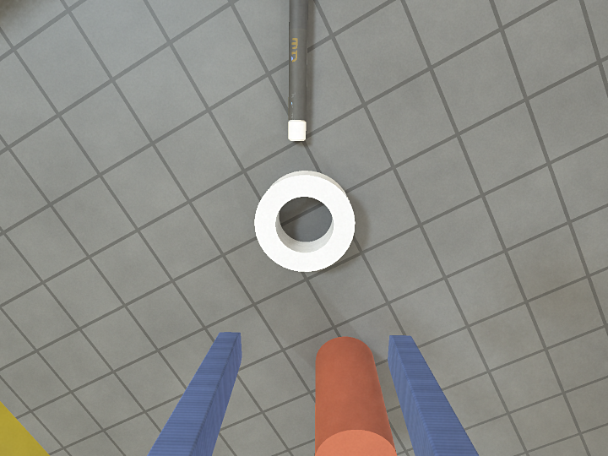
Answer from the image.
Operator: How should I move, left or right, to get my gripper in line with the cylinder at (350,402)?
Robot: Right
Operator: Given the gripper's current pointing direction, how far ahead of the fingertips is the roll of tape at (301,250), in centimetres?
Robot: Around 10 cm
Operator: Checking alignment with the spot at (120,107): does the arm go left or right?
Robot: Left
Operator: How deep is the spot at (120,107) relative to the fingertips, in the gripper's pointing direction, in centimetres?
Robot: Around 12 cm
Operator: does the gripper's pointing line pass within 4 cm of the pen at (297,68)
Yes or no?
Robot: No
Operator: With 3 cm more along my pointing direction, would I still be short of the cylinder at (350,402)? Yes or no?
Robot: Yes
